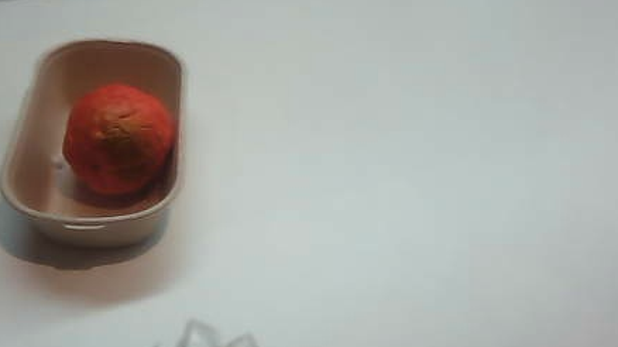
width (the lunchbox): 11 cm.
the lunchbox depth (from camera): 44 cm.
